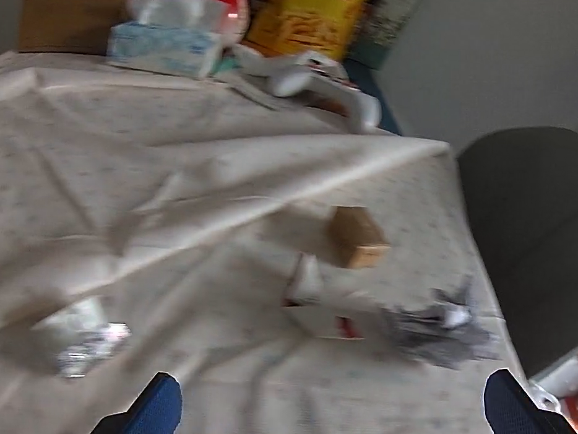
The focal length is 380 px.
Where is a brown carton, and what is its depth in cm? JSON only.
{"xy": [71, 15], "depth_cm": 33.5}
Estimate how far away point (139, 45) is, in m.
0.366
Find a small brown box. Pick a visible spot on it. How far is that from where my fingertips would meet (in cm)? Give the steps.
Where the fingertips would meet: at (330, 368), depth: about 13.1 cm
Small brown box: at (360, 242), depth: about 28.7 cm
Forward = object depth - fingertip depth = 28.7 - 13.1 = 15.6 cm
Right of the fingertips: about 2.3 cm
Down from the fingertips: about -5.5 cm
Total distance = sqrt(forward^2 + right^2 + down^2) = sqrt(15.6^2 + 2.3^2 + (-5.5)^2) = 16.7 cm
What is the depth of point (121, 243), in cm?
21.6
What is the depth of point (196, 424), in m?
0.176
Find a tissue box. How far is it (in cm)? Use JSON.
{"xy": [181, 52], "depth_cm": 38.4}
